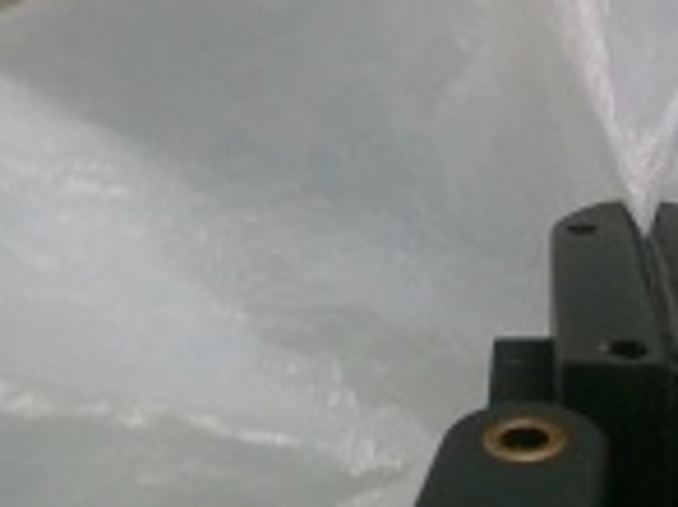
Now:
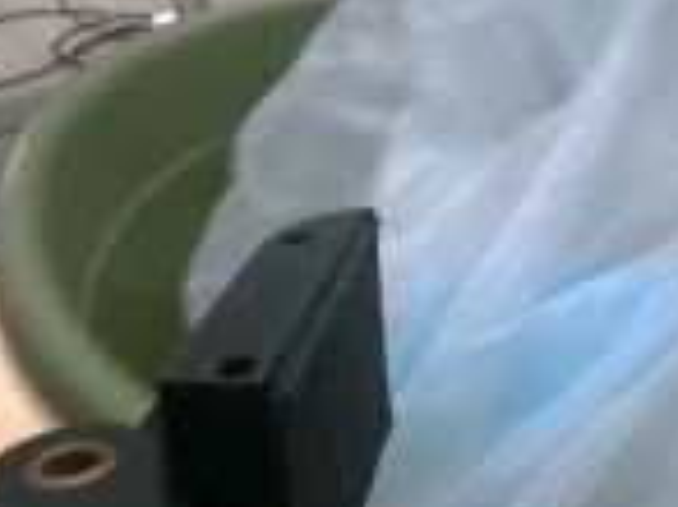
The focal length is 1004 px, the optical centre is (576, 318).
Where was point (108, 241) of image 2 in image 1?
out of view
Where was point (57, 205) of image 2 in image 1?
out of view
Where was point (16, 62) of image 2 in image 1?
out of view
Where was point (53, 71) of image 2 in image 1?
out of view
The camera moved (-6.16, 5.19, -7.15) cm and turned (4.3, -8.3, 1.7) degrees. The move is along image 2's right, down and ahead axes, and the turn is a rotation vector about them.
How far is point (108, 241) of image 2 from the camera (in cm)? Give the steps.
Same point in image 1: out of view, so can't triangulate
Depth by eye ≈ 21.5 cm
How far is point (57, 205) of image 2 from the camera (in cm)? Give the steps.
Same point in image 1: out of view, so can't triangulate
Depth by eye ≈ 18.9 cm
